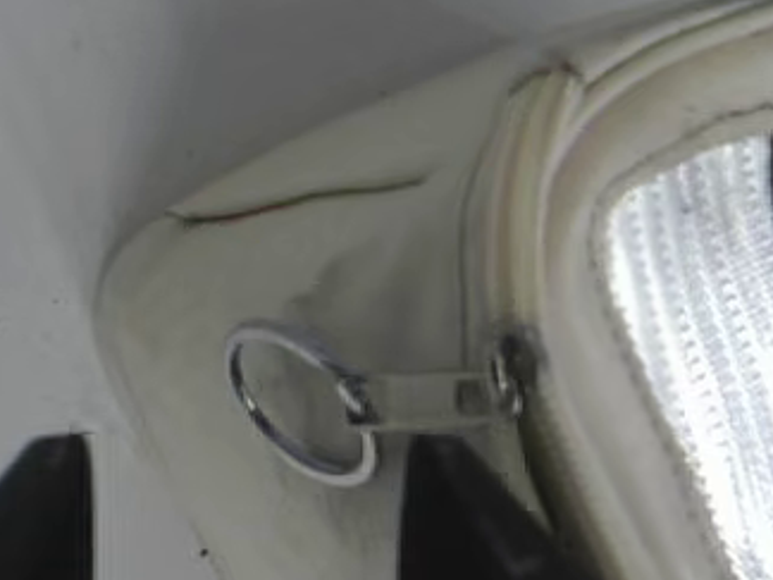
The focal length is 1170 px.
Horizontal and vertical move so the jaws point at the bag at (659, 254)? Measure in inches. Roughly is fine. Answer in a sentence. Answer: To line the gripper up with the bag at (659, 254), it should move 2 in right and 0 in up.
How far in front of the tool tip does the bag at (659, 254) sit along the gripper's pointing direction, ignoring sideways offset? Measure in inches. Roughly is fine. Answer in a sentence. Answer: Depth-wise, along the approach, the bag at (659, 254) lies in front of the fingers by 2 in.
